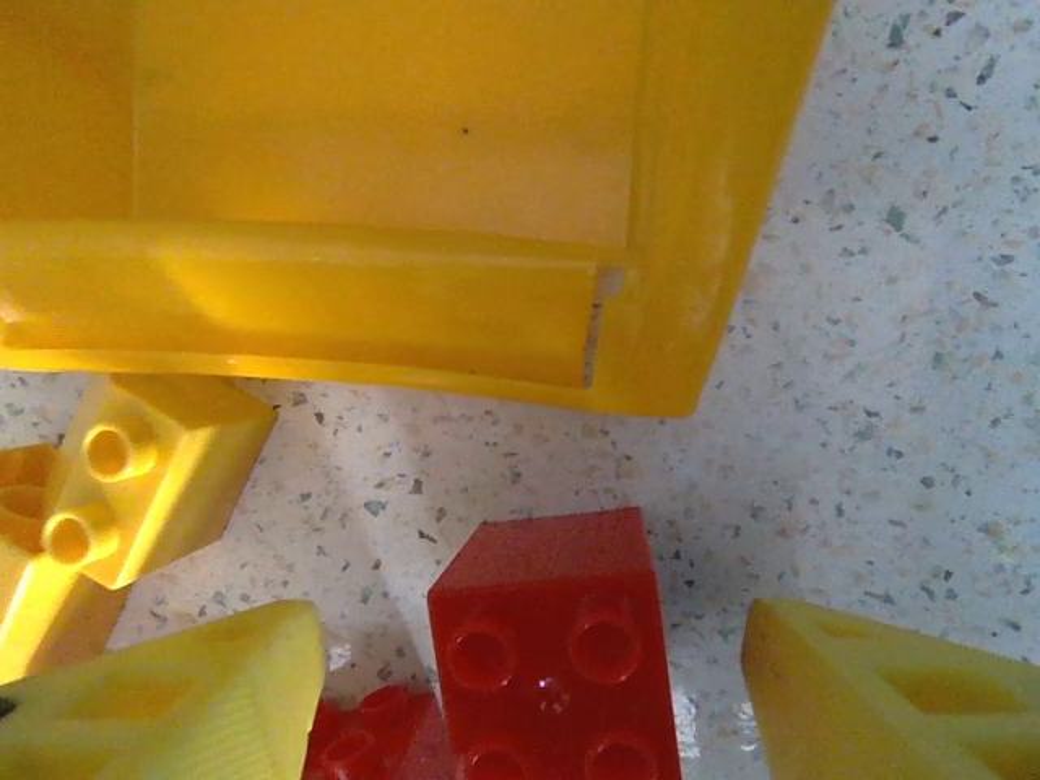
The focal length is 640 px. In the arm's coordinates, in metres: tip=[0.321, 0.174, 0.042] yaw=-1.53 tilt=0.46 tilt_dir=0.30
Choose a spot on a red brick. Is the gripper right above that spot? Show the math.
Red brick: pixel (553, 626)
Going straight down, the gripper lands at: (531, 632)
Offset right in the image ≈ 0.004 m
Offset up in the image ≈ 0.005 m
Image right, in the arm's axes = (cos(yaw), sin(yaw)) = (cos(-1.53), sin(-1.53)) = (0.041, -0.999)
Image up, in the arm's axes = (-sin(yaw), cos(yaw)) = (0.999, 0.041)
Move = offset right · image right + offset up · image up = 0.004 · (0.041, -0.999) + 0.005 · (0.999, 0.041) = (0.005, -0.004) m
New position = tip + move = (0.321, 0.174) + (0.005, -0.004) = (0.326, 0.170) m
Length of the move = √(0.005² + (-0.004)²) = 0.006 m
Lined up (within 0.02 m)? 0.006 < 0.02, so yes
